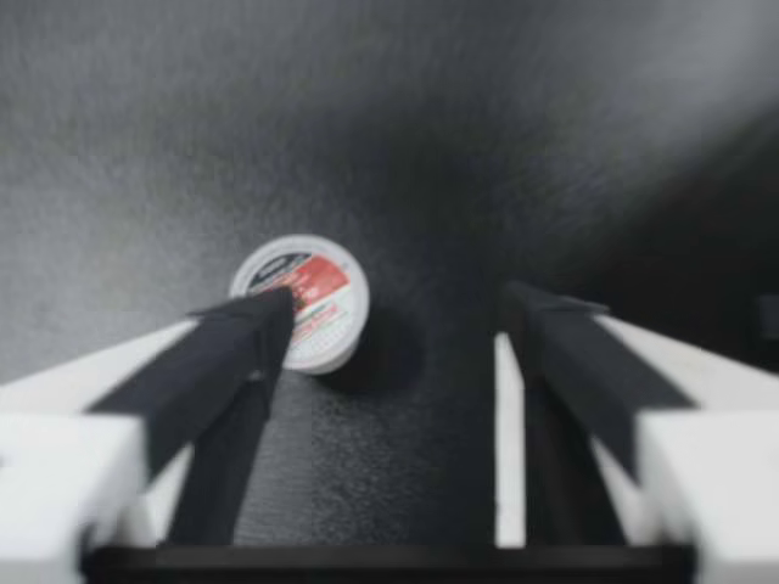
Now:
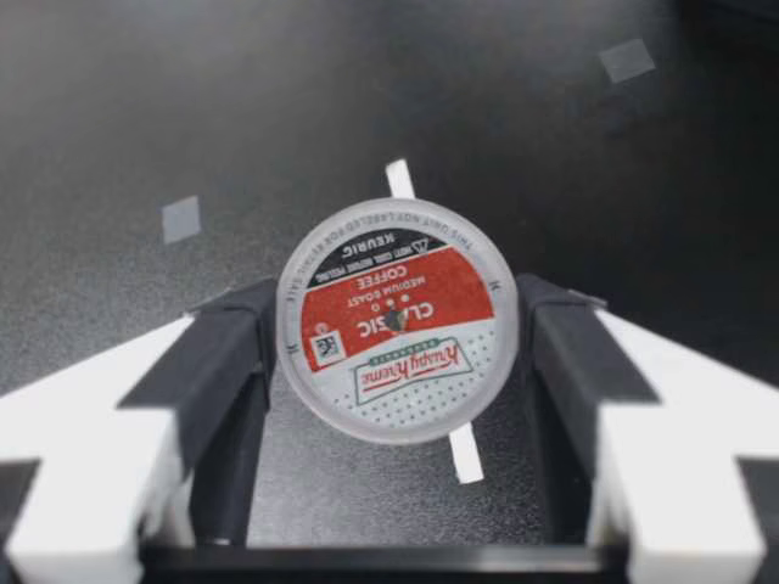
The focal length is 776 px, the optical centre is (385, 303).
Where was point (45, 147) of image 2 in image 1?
[96, 135]
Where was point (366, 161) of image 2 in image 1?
[475, 324]
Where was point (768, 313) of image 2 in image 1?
out of view
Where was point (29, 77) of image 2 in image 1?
[89, 22]
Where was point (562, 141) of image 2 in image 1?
hidden
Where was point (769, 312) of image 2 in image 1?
out of view
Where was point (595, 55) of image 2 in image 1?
[748, 299]
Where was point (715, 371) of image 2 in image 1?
on the gripper
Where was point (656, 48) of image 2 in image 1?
out of view
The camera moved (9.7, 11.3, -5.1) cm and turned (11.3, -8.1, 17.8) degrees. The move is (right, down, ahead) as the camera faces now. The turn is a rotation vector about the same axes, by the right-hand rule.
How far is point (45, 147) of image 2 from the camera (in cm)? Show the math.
Match in image 1: (96, 135)
Lens distortion: small
Corrected for the turn = (96, 135) rotated by (-11.3, 8.1, -17.8) degrees = (205, 366)
Disparity in y = 366 - 147 = 219 px
Pixels from centre = 366 - 303 = 63 px
Depth = (focal length * move down - pixels from centre * move ahead) / disparity = (776 * 11.3 - 63 * (-5.1)) / 219 = (8768.8 - (-321.3)) / 219 = 9090.1 / 219 = 41.5 cm
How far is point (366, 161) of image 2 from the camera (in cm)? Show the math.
Match in image 1: (475, 324)
Lens distortion: small
Corrected for the turn = (475, 324) rotated by (-11.3, 8.1, -17.8) degrees = (617, 433)
Disparity in y = 433 - 161 = 272 px
Pixels from centre = 433 - 303 = 130 px
Depth = (focal length * move down - pixels from centre * move ahead) / disparity = (776 * 11.3 - 130 * (-5.1)) / 272 = (8768.8 - (-663)) / 272 = 9431.8 / 272 = 34.7 cm
